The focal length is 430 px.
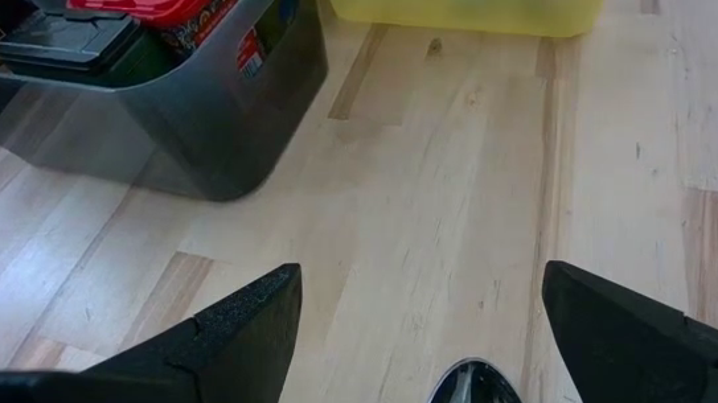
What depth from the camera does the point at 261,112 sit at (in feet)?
0.691

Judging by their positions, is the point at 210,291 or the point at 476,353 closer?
the point at 476,353

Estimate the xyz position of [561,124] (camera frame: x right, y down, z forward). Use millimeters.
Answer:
(102, -39, 209)

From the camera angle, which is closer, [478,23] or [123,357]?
[123,357]

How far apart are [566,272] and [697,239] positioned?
11.3 centimetres

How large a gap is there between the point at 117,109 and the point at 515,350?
17.8 cm

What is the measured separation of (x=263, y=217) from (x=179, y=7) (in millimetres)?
96

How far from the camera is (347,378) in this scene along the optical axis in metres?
0.161

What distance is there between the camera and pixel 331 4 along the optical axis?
0.308 metres

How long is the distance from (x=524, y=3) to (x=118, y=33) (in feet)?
0.679

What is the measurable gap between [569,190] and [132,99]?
18.4 cm

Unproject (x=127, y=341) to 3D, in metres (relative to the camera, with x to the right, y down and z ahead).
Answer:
(-0.098, 0.060, 0.187)

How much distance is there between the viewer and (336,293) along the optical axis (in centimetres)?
18.1

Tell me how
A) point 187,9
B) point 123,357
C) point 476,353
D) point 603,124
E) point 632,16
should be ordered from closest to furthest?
point 123,357, point 476,353, point 187,9, point 603,124, point 632,16

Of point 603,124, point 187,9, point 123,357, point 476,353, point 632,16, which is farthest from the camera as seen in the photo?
point 632,16

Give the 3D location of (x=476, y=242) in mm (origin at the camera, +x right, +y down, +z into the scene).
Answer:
(51, 18, 182)

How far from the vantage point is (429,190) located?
20.2cm

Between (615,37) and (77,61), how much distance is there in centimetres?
26.7

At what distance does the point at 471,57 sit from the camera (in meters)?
0.250

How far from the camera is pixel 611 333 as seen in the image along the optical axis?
76 millimetres

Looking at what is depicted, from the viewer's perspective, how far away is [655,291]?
15.5cm

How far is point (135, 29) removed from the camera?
17.3cm

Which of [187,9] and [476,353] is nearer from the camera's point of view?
[476,353]
